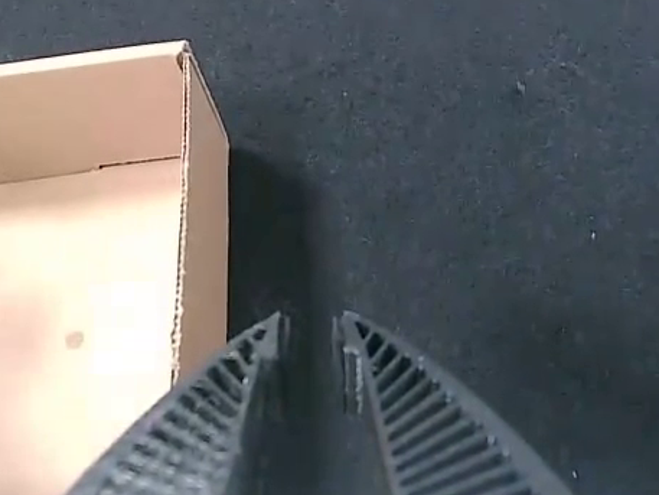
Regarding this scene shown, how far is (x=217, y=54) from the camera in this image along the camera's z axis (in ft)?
0.892

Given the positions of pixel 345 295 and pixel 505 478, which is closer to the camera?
pixel 505 478

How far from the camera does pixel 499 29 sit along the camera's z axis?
0.258m

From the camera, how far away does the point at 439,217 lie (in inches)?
8.69

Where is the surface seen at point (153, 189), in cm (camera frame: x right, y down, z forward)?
(-6.3, -2.1, 24.1)

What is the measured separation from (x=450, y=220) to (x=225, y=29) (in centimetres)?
13.1

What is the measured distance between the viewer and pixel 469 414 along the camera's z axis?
10.0 cm

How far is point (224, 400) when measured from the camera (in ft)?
0.350

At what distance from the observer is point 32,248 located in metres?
0.236

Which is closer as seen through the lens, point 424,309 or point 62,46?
point 424,309

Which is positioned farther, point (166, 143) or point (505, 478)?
point (166, 143)

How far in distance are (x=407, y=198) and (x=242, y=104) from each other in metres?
0.078

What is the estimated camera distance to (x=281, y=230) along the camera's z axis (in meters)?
0.227

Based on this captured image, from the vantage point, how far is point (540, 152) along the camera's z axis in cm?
22.8

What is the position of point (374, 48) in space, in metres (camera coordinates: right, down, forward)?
(0.018, -0.080, 0.262)

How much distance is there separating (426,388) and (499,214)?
0.401 feet

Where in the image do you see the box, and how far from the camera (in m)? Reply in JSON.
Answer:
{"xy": [186, 199], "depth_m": 0.179}
